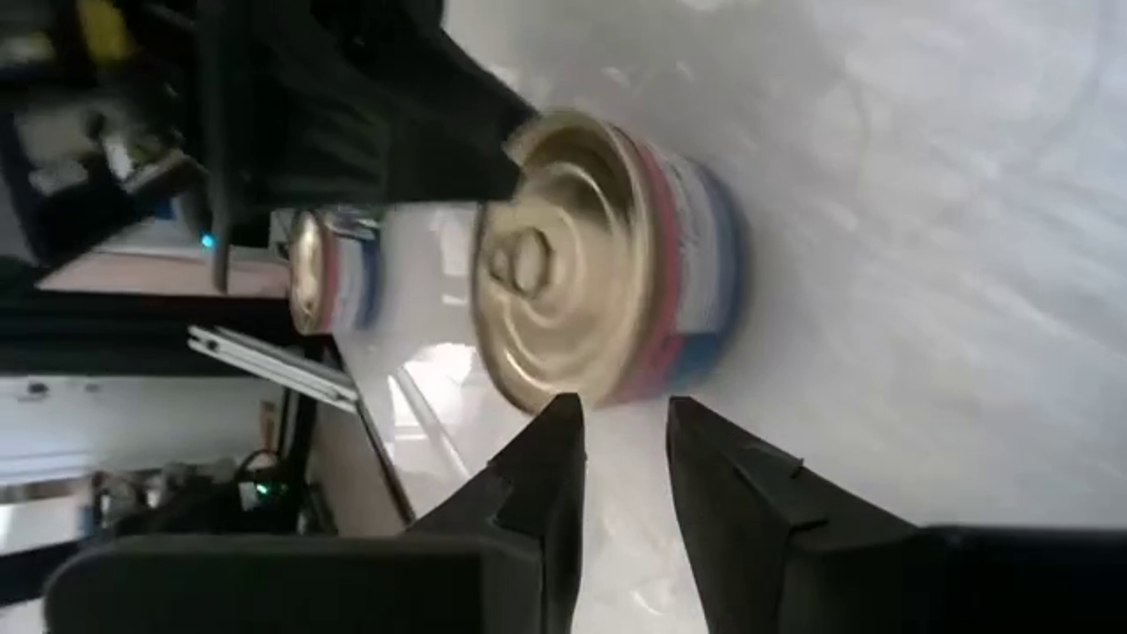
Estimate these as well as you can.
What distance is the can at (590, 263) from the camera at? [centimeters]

15.0 centimeters

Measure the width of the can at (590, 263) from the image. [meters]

0.089 meters

